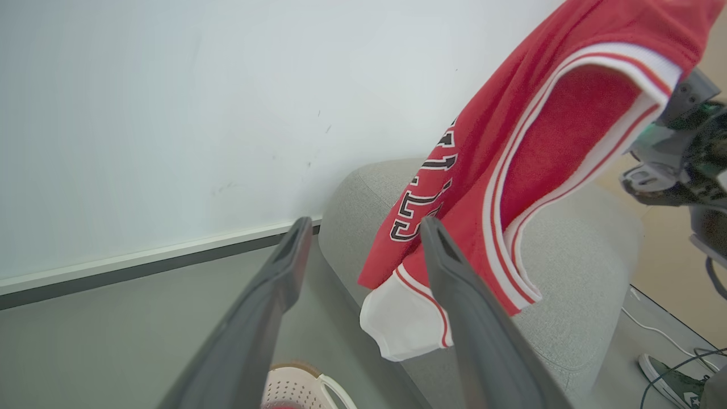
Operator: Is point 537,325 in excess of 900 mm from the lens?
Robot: No.
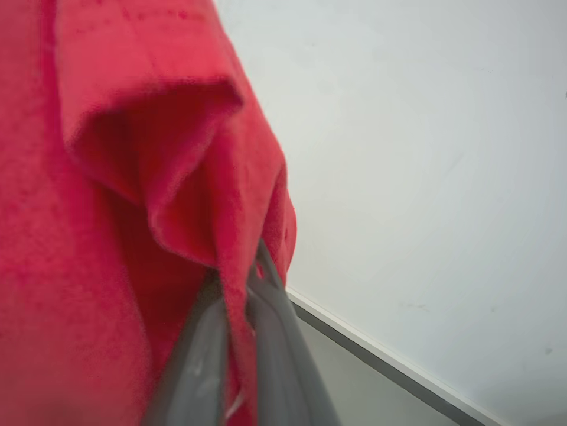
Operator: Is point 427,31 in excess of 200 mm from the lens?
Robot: Yes.
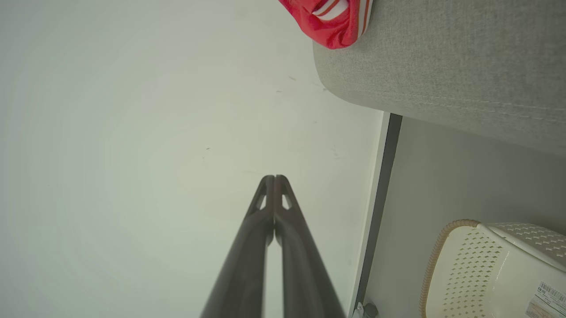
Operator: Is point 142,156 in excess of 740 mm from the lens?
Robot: No.
